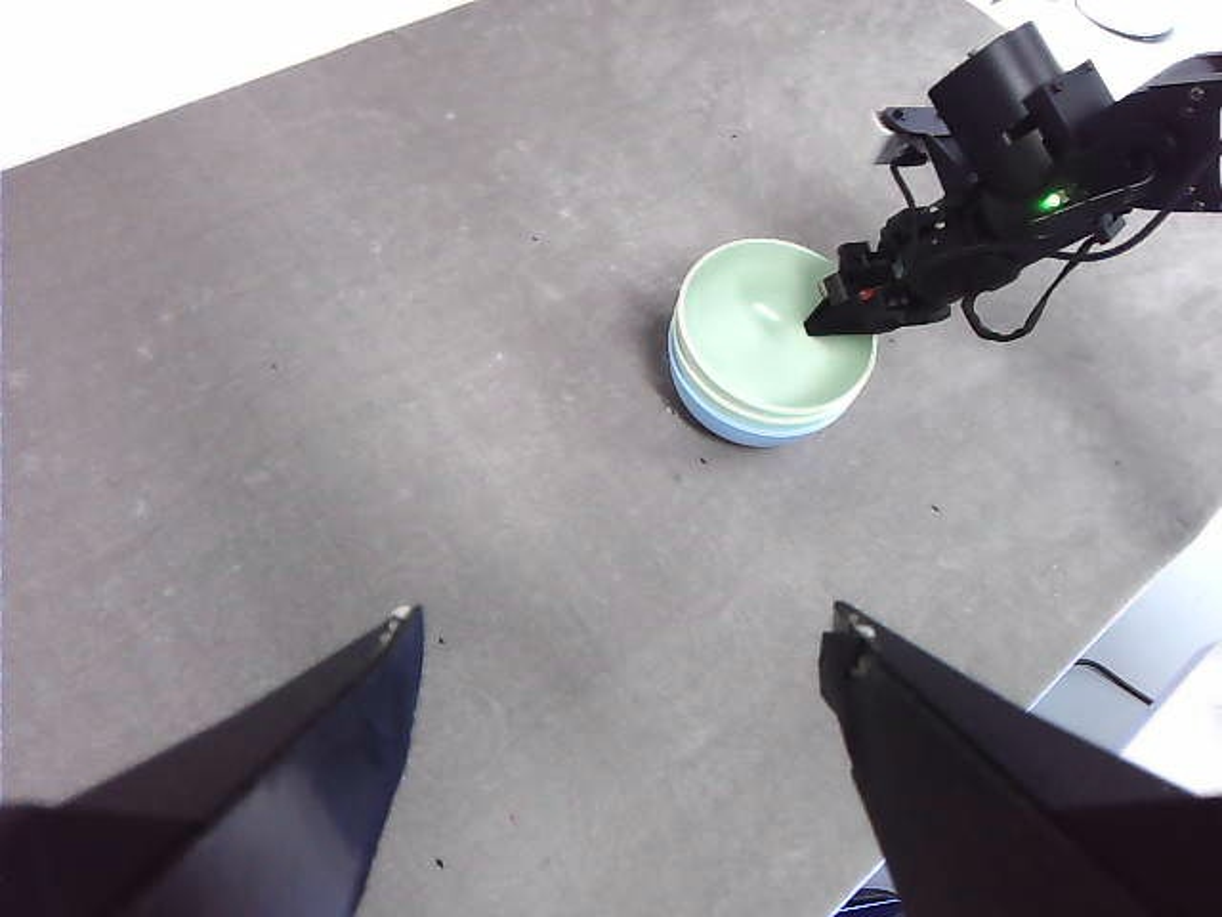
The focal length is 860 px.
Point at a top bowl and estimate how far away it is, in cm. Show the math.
Pixel: (749, 295)
Edge pixels: (722, 244), (818, 411)
Size in pixels = √((818 - 722)² + (411 - 244)²) = 193 px
Actual size ≈ 14.0 cm
Distance from the camera = focal length × actual size / size in pixels = 860 × 14.0 / 193 = 62.4 cm
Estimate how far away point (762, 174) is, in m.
0.795
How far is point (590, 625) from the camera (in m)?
0.546
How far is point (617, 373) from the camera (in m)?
0.653
